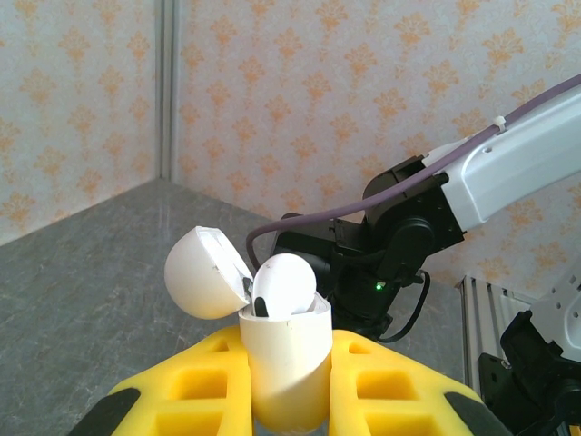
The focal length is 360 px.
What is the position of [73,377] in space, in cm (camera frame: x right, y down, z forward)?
(-23.5, 17.5, 39.1)

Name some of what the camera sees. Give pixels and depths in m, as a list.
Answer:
- small white open charging case (280, 363): 0.072 m
- round lid (202, 272): 0.073 m
- white earbud (282, 282): 0.080 m

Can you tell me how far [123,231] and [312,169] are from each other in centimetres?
38.7

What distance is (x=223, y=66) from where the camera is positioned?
0.737 meters

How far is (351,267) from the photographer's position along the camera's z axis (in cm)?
31.9

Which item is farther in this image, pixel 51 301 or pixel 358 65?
pixel 358 65

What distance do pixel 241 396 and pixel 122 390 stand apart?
0.021 m

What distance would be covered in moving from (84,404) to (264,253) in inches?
14.26

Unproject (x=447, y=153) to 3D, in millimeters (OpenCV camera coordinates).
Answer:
(132, -54, 290)

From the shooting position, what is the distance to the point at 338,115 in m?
0.687

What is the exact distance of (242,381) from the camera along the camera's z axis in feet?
0.214

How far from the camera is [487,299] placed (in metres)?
0.655

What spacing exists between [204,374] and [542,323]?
42.6 centimetres

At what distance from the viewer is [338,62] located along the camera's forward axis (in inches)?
25.58

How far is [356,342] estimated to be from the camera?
80mm

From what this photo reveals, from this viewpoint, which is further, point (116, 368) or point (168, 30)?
point (168, 30)

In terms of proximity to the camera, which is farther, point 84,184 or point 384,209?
point 84,184

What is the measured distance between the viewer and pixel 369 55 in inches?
24.64
